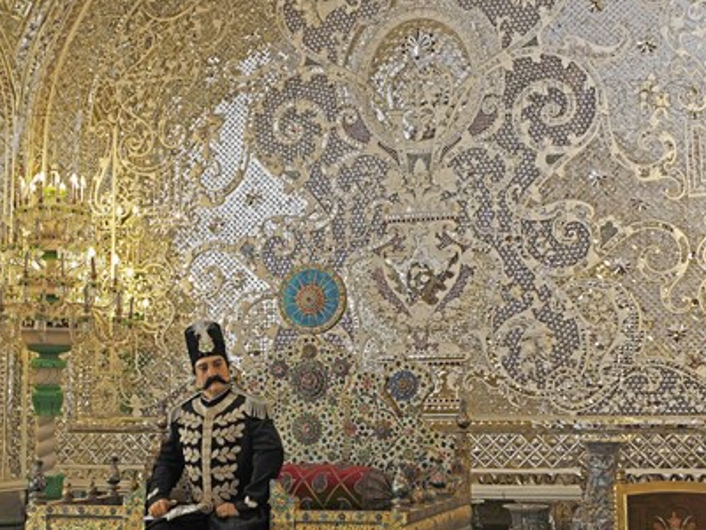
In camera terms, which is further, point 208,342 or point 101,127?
point 101,127

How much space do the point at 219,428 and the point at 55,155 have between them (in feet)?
15.5

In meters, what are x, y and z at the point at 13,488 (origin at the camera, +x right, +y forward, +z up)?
(-2.50, 7.93, -1.65)

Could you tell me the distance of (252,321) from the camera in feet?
28.5

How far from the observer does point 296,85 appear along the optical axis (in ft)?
29.1

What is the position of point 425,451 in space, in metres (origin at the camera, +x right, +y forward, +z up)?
(0.37, 5.55, -0.96)

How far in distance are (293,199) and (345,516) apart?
4.56 m

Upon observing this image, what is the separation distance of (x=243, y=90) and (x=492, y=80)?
207cm

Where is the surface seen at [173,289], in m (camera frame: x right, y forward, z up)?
(-1.48, 8.94, -0.20)

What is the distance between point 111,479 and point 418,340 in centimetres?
330

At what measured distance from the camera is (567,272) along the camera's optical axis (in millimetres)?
8033

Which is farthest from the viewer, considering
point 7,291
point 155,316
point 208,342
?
point 155,316

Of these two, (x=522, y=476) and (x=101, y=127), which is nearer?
(x=522, y=476)

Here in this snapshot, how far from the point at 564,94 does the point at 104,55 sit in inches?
152

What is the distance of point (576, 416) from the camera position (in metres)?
7.84

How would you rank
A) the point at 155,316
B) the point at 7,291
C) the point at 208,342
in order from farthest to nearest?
1. the point at 155,316
2. the point at 7,291
3. the point at 208,342

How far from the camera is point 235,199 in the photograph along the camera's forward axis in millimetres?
8894

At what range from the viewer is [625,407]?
7783 millimetres

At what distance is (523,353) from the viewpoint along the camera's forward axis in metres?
8.03

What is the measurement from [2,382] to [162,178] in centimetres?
211

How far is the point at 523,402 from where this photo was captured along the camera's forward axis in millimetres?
7979

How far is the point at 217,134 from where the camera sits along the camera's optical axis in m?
9.01

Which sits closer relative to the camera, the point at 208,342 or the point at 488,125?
the point at 208,342
